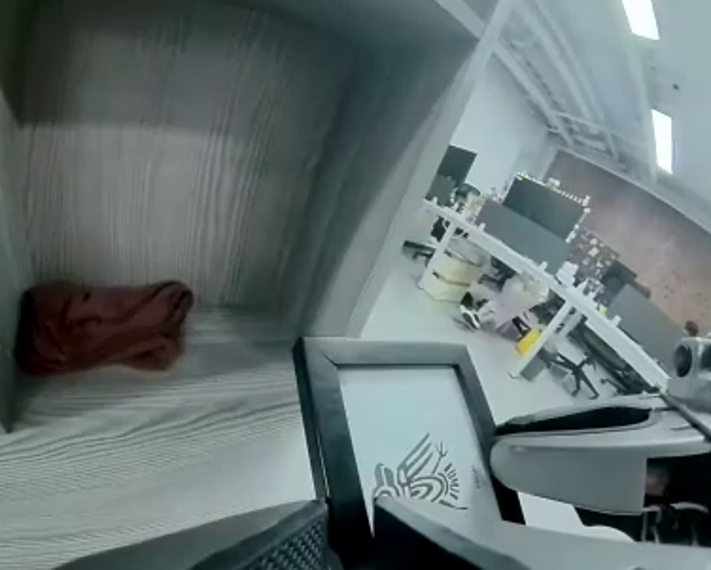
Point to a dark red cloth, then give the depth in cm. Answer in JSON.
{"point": [104, 324], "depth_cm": 17.6}
